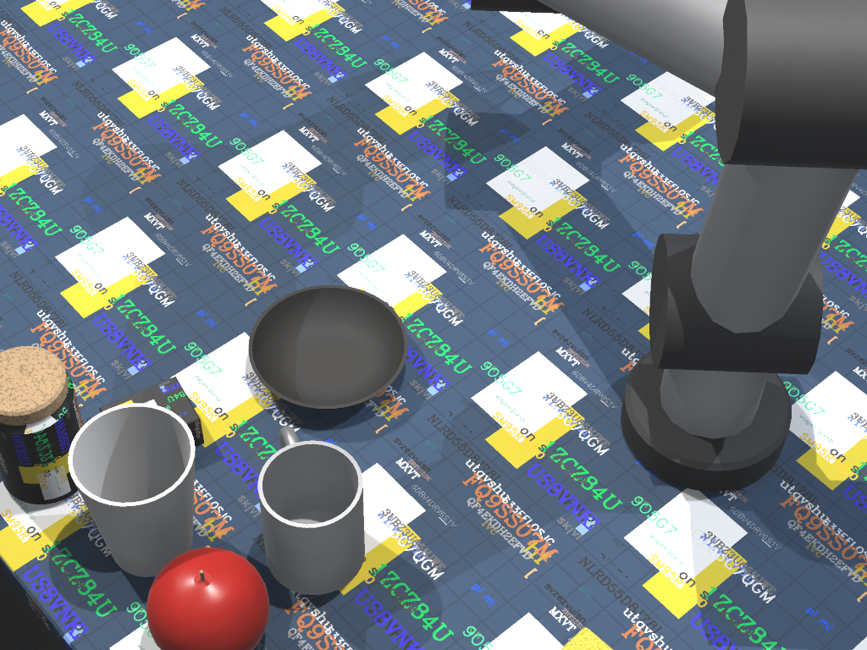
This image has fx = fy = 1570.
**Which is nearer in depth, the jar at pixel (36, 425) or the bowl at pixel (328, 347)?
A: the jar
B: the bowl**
A: the jar

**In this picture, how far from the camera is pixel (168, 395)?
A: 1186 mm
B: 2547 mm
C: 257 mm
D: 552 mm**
A: 1186 mm

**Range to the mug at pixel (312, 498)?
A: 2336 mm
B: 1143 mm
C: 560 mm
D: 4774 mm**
B: 1143 mm

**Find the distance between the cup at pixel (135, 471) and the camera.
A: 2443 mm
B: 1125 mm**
B: 1125 mm

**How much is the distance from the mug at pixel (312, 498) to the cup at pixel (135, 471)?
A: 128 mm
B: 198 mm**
A: 128 mm

